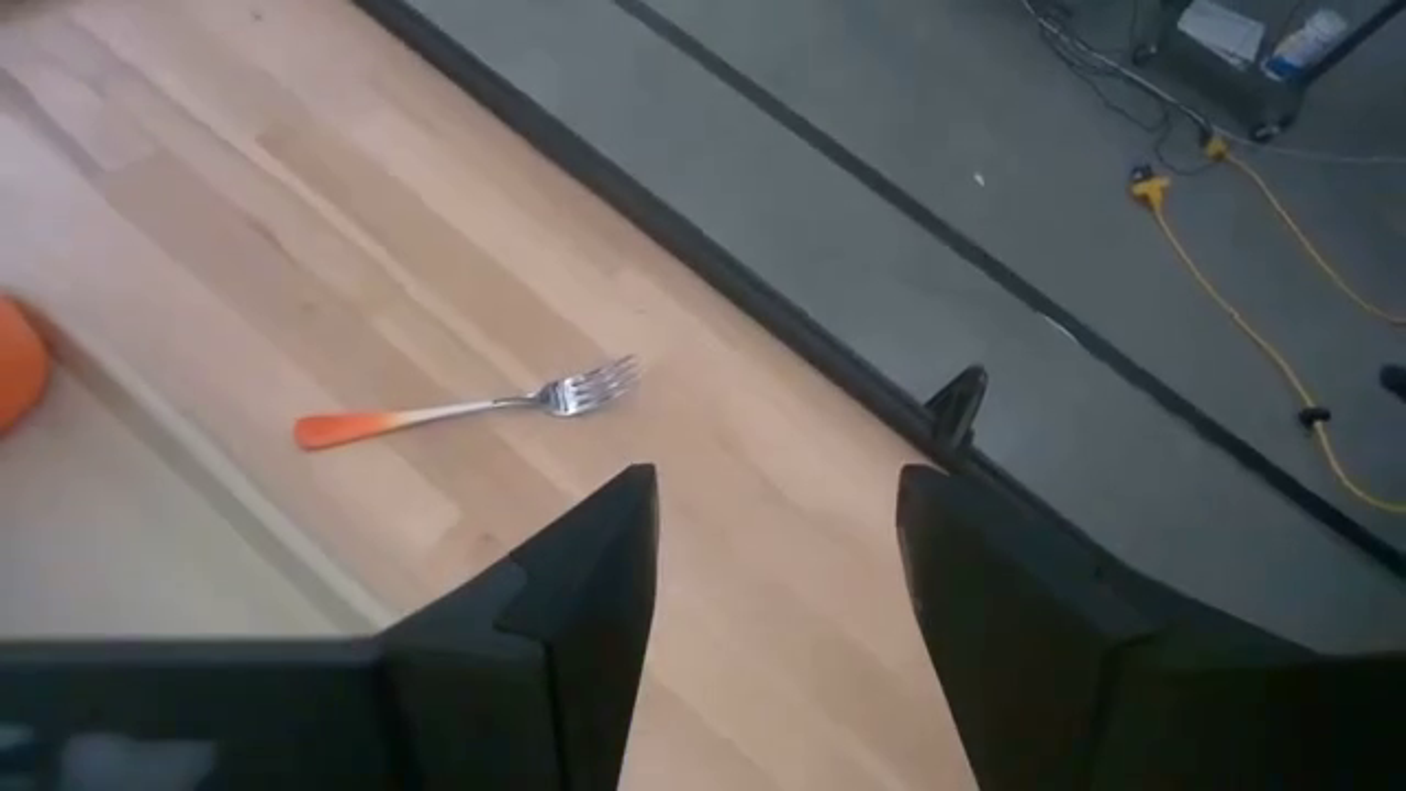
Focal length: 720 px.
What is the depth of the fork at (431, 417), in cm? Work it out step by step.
Real size ~ 20.3 cm
Endpoints: (298, 442), (632, 380)
Size in pixels = sqrt((632 - 298)**2 + (442 - 380)**2) = 340 px
Depth = focal length * real size / size in pixels = 720 * 20.3 / 340 = 43.0 cm
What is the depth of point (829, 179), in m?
1.963
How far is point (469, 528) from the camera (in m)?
0.413
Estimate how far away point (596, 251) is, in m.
0.527
